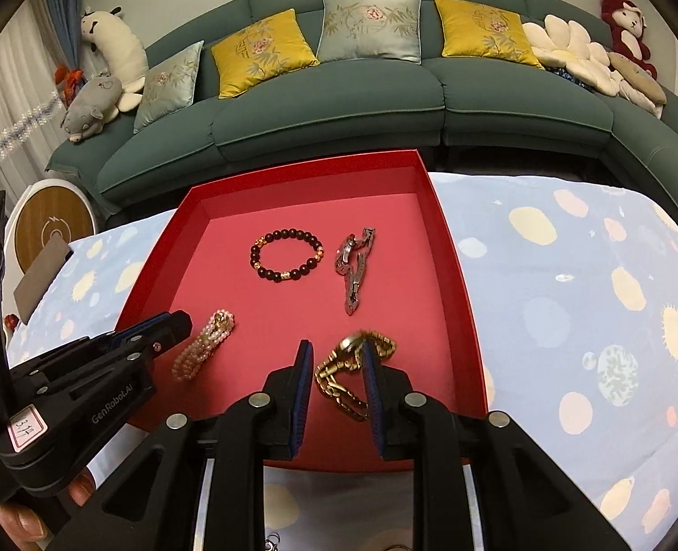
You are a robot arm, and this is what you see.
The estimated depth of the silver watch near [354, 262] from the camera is 21.7cm.
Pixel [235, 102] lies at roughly 76.5cm from the camera.
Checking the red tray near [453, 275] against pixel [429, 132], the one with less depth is the red tray near [453, 275].
